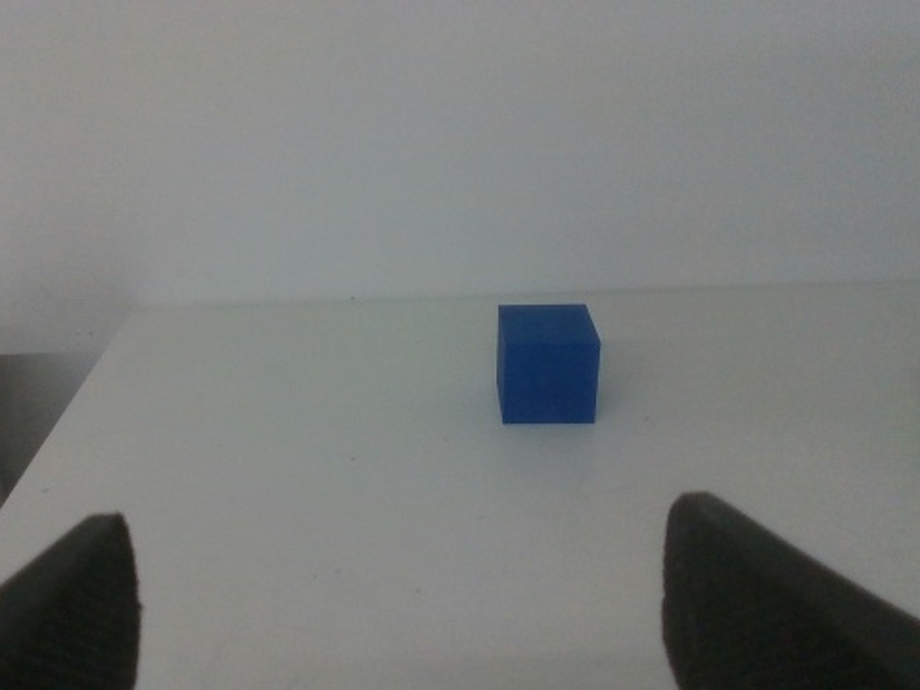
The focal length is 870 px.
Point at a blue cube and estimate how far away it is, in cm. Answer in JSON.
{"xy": [547, 332], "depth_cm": 47.2}
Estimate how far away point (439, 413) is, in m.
0.503
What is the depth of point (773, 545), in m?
0.098
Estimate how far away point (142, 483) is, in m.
0.459
